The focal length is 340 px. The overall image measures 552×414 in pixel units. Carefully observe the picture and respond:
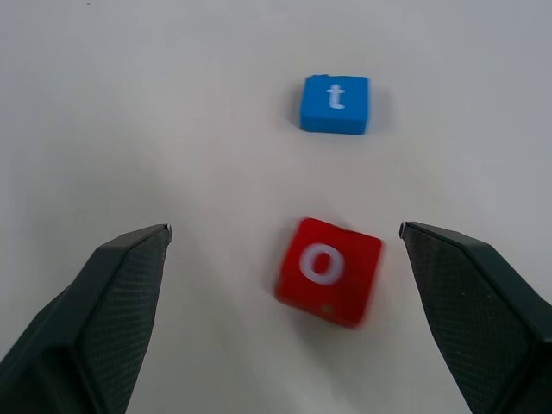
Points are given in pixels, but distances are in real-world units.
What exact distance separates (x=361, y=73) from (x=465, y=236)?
4.64 inches

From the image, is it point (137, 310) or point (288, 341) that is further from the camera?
point (288, 341)

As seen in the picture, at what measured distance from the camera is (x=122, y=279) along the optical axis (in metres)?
0.068

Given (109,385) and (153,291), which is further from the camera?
(153,291)

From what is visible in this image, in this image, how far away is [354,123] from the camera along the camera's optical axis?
15.4 centimetres

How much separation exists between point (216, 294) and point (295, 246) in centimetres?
3.3

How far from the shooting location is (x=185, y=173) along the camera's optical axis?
0.495 feet

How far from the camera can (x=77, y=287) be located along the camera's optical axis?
0.207 ft

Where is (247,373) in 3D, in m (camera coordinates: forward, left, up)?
(0.106, 0.008, -0.053)

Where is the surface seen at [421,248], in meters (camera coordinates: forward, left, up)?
(0.093, -0.041, -0.012)

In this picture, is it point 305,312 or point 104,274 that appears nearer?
point 104,274

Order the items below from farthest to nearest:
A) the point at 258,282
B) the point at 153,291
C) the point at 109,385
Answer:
the point at 258,282, the point at 153,291, the point at 109,385

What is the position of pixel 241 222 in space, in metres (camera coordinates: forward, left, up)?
(0.135, 0.012, -0.006)

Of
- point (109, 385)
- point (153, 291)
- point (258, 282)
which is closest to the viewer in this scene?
point (109, 385)

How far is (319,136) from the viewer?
159mm

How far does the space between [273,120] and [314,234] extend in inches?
2.69

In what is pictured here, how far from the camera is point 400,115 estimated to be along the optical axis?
157 mm

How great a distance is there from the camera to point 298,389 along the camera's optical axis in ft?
0.341

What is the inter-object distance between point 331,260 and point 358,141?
0.064 metres

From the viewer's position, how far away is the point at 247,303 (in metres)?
0.119

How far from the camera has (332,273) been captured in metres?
0.115

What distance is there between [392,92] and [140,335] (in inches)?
5.89

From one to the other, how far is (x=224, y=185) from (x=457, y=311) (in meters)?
0.099
